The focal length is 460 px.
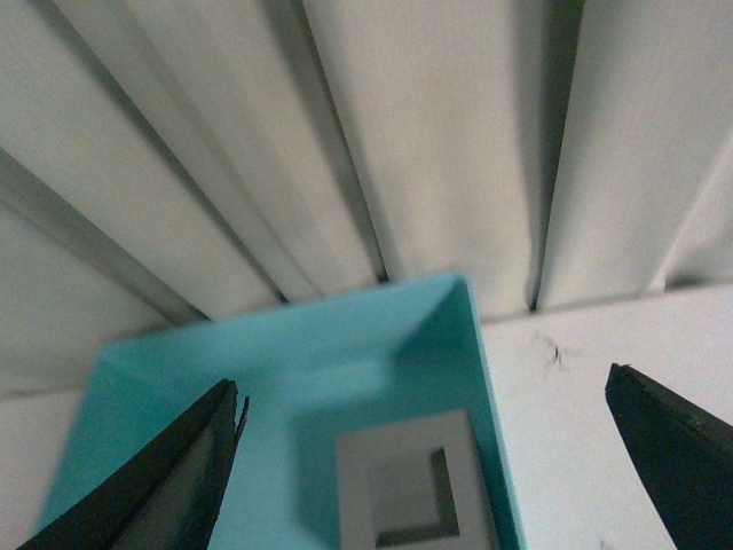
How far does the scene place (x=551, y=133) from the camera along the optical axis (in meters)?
0.241

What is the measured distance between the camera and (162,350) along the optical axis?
391mm

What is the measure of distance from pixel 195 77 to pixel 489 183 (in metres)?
0.163

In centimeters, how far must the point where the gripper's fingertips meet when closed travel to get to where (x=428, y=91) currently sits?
15.3

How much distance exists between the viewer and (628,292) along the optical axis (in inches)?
14.61

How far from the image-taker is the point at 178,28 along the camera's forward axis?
176 millimetres

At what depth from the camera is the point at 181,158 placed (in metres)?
0.237

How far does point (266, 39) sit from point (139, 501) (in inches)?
7.21

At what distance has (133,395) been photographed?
1.355 ft

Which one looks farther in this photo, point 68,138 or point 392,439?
point 392,439

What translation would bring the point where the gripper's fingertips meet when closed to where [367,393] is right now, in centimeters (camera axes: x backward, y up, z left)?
(-30.8, -7.9, 0.8)

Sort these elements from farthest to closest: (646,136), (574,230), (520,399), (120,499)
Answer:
(520,399) > (574,230) > (646,136) > (120,499)

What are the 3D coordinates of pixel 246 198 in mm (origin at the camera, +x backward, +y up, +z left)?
(-257, 46, 68)

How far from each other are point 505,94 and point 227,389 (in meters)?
0.191

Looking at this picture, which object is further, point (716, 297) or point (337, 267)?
point (716, 297)

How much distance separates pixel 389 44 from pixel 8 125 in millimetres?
175

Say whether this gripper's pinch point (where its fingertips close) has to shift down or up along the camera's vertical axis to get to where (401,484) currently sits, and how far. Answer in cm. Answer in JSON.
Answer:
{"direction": "down", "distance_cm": 10.5}

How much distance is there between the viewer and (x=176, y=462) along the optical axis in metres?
0.074

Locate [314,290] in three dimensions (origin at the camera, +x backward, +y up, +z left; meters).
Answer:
(-0.347, -0.008, 0.040)

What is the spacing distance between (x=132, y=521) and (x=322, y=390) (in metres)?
0.367

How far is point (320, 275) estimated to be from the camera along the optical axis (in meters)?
0.327

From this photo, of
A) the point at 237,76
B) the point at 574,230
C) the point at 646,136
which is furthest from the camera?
the point at 574,230

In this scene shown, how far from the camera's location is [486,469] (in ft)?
0.941

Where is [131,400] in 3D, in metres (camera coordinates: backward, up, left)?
(-0.409, -0.108, 0.213)

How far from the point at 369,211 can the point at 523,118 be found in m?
0.098

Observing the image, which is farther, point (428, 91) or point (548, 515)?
point (548, 515)

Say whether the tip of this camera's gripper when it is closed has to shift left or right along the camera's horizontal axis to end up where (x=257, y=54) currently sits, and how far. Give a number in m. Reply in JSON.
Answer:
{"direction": "left", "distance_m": 0.055}
